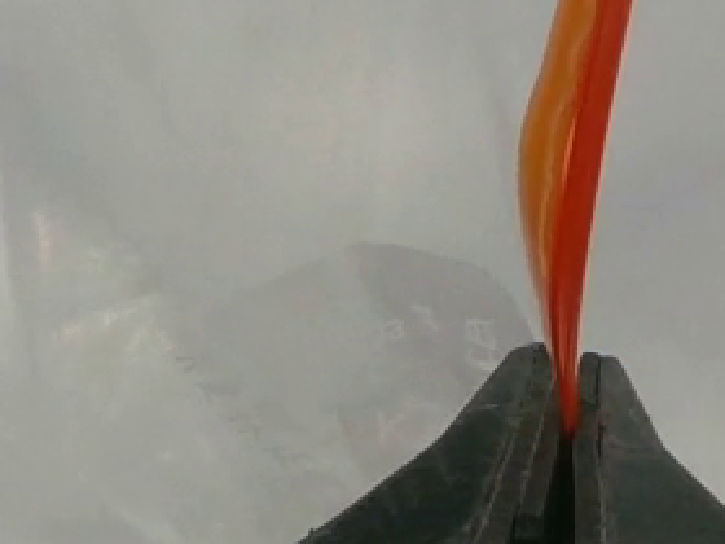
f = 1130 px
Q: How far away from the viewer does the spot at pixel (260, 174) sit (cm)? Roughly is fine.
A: 38
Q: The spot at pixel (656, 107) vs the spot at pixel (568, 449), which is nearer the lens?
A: spot at pixel (568, 449)
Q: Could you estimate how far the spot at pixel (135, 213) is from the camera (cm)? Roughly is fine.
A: 36
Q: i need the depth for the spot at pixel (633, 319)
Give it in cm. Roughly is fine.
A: 44
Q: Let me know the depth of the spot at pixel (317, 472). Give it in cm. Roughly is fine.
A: 38
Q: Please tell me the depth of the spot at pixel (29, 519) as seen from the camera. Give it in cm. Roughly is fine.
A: 34
